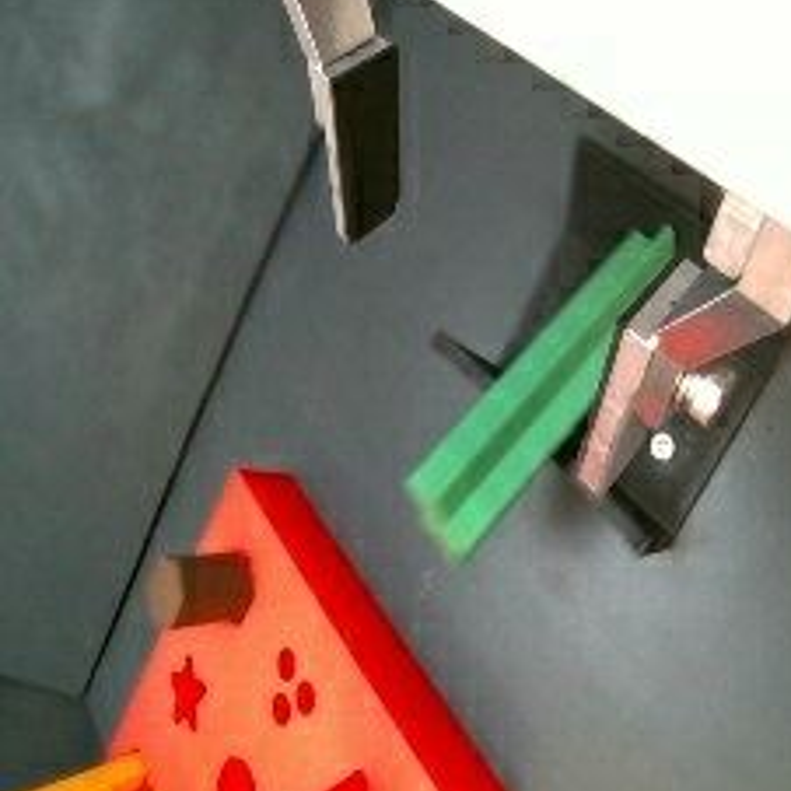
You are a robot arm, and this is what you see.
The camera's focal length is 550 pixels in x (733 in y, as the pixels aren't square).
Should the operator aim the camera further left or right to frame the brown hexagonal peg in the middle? left
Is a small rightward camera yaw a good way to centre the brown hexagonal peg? no
